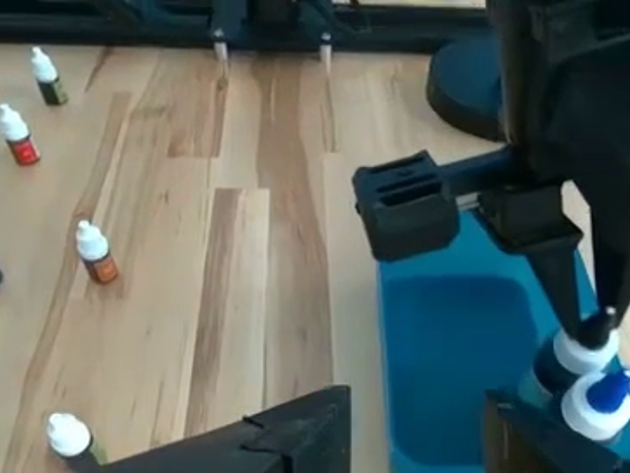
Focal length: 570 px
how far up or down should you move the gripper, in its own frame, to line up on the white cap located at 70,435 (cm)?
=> The up/down offset of the white cap located at 70,435 from the tool axis, in the gripper's own frame, is 10.0 cm down.
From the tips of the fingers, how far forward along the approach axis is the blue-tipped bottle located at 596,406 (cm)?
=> About 12.1 cm along the axis.
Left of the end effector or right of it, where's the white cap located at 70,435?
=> Left for the white cap located at 70,435.
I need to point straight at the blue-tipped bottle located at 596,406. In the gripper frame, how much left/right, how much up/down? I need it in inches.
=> Go 3.5 in to the right and 2.7 in down.
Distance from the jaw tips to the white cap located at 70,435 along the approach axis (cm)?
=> 14.7 cm more.
